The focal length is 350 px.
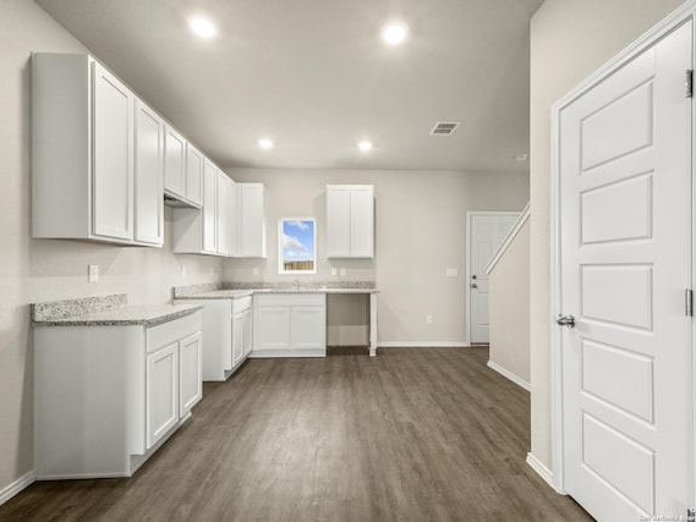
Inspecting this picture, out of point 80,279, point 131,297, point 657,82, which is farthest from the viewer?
point 131,297

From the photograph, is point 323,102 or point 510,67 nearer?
point 510,67

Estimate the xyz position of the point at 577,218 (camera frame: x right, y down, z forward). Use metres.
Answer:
(1.18, -0.22, 1.80)

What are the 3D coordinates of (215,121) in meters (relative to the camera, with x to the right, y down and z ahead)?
(-1.41, -1.49, 3.76)

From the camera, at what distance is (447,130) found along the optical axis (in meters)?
4.00

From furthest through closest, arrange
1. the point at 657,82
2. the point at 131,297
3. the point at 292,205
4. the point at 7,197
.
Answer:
the point at 292,205 → the point at 131,297 → the point at 7,197 → the point at 657,82

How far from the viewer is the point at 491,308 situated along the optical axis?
4452mm

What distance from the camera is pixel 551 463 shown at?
201 centimetres

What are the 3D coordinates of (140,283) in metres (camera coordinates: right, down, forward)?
(-1.85, 0.19, 3.14)

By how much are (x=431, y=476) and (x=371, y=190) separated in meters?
3.95

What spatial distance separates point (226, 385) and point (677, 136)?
3894 mm

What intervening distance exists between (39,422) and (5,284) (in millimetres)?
826

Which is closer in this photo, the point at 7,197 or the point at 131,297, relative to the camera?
the point at 7,197

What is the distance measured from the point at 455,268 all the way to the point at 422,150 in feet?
6.54

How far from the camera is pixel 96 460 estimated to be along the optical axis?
81.7 inches

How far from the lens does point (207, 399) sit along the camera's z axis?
334 centimetres

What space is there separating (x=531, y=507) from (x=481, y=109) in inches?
128

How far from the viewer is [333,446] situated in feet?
7.92

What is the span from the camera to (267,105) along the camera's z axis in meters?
3.39

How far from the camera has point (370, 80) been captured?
292 centimetres

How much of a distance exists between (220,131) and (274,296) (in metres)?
2.17

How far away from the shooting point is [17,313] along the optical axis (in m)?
1.96
